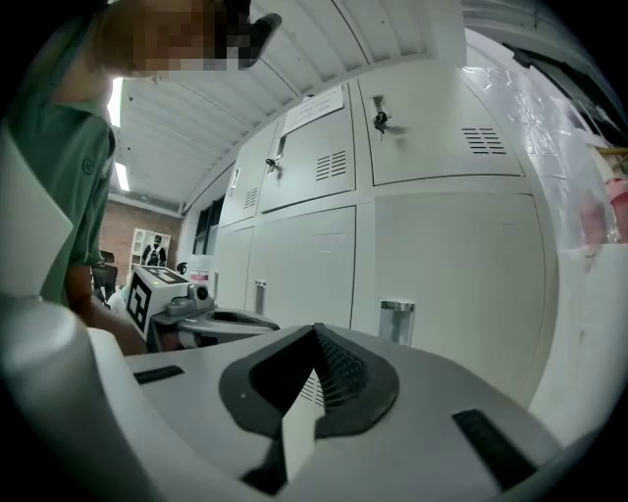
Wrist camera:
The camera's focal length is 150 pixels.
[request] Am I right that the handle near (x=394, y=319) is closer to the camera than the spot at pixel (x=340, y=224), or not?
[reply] Yes
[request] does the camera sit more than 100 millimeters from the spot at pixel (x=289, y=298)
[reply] Yes
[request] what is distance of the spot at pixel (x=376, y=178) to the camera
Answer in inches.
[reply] 8.8 inches
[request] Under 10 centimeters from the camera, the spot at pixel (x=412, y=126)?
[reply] No
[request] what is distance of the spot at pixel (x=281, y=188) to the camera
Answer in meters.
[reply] 0.350 meters
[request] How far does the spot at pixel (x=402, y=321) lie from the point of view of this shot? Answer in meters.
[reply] 0.173 meters
